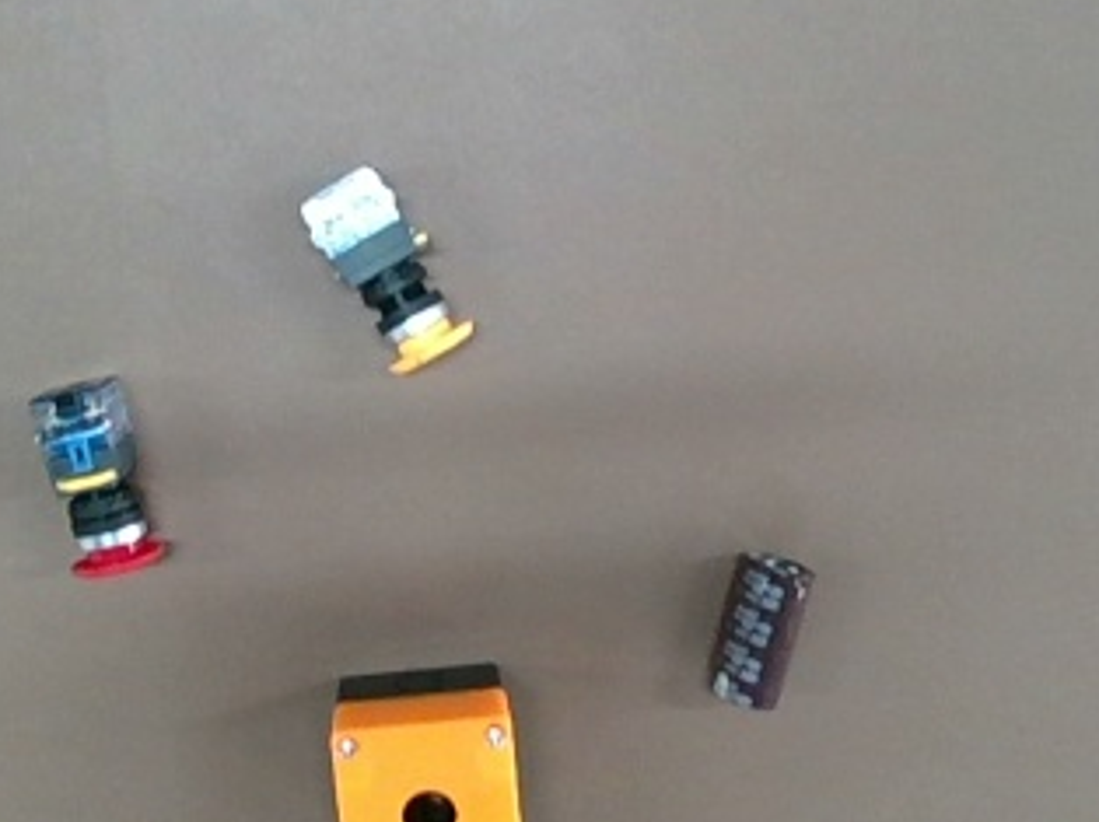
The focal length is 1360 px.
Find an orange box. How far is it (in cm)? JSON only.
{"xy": [421, 746], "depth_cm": 53.5}
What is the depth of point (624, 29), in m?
0.548
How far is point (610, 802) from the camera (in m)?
0.605
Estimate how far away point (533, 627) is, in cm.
59.0
